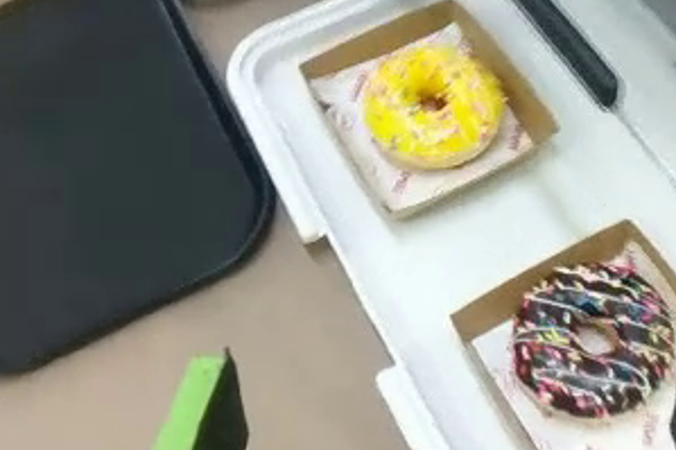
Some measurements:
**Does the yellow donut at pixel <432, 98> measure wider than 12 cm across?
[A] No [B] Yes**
[A]

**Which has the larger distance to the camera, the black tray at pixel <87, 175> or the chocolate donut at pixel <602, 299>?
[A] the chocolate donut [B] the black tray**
[B]

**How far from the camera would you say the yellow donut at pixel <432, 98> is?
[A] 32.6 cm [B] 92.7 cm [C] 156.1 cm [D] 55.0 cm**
[D]

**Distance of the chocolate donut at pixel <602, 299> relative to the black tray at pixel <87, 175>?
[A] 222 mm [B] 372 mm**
[B]

